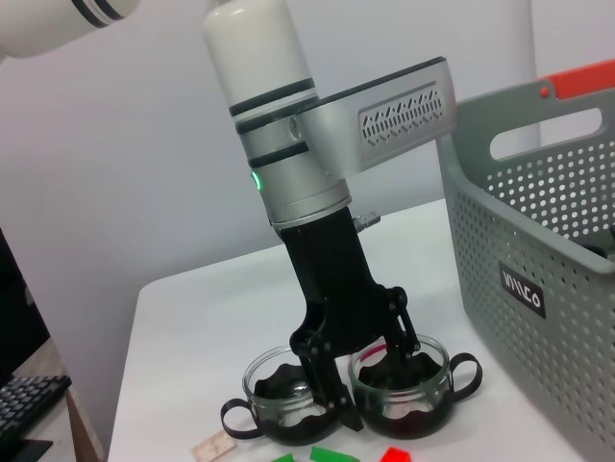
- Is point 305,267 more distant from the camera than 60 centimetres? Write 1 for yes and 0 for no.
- 0
